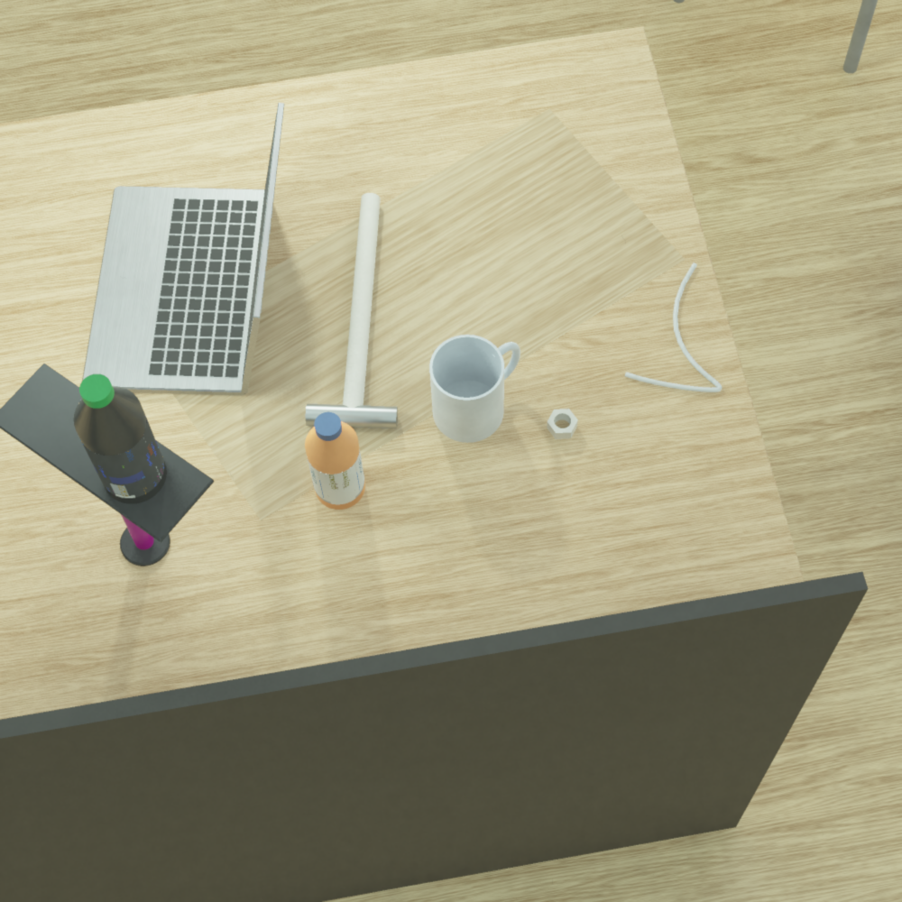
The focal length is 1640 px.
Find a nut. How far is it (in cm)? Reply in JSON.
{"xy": [563, 416], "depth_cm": 199.4}
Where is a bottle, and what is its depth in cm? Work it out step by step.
Pixel: (119, 440)
Edges: (87, 453), (148, 422)
Span in the image = √((148 − 87)² + (453 − 422)²) = 68 px
Physical span ≈ 6.6 cm
Depth = focal length × physical span ÷ span in the image = 1640 × 6.6 ÷ 68 = 159.2 cm
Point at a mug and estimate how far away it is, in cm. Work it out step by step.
Pixel: (470, 378)
Edges: (460, 441), (479, 336)
Span in the image = √((479 − 460)² + (441 − 336)²) = 107 px
Physical span ≈ 13.2 cm
Depth = focal length × physical span ÷ span in the image = 1640 × 13.2 ÷ 107 = 202.3 cm
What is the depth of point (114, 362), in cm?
203.9
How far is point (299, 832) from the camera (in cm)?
217.7
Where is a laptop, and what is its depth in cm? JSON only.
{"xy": [182, 286], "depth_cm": 208.5}
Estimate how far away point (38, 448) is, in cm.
171.8
